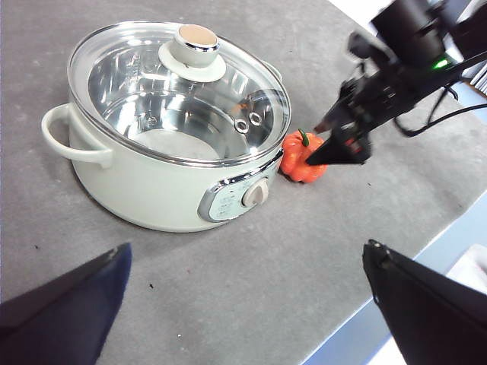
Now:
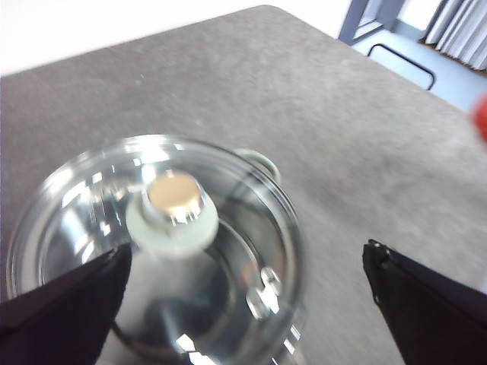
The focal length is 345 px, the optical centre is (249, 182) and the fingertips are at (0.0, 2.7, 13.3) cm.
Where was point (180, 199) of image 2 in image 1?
[201, 42]
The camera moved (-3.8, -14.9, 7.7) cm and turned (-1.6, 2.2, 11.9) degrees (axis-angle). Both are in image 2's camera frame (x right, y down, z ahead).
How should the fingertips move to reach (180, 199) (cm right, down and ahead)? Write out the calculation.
Match in image 1: (201, 42)
Lens distortion: small
With the camera's turn undone = (201, 42) rotated by (1.6, -2.2, -11.9) degrees = (157, 44)
Shift in y = 44 - 199 = -155 px
Pixels from centre = 44 - 182 = -138 px
Depth = (focal length * move down - pixels from centre * move ahead) / shift = (345 * (-14.9) - (-138) * 7.7) / (-155) = (-5140.5 - (-1062.6)) / (-155) = -4077.9 / (-155) = 26.3 cm
Right of the camera = (x - centre x) * depth / focal length = (180 - 249) * 26.3 / 345 = -5.3 cm
Down from the camera = (y - centre y) * depth / focal length = (199 - 182) * 26.3 / 345 = 1.3 cm
From the fingertips = (right, down, depth) - fingertips = (-5.3, 1.3, 26.3) - (0.0, 2.7, 13.3) = (-5.3, -1.4, 13.0) cm
Between the fingers? no
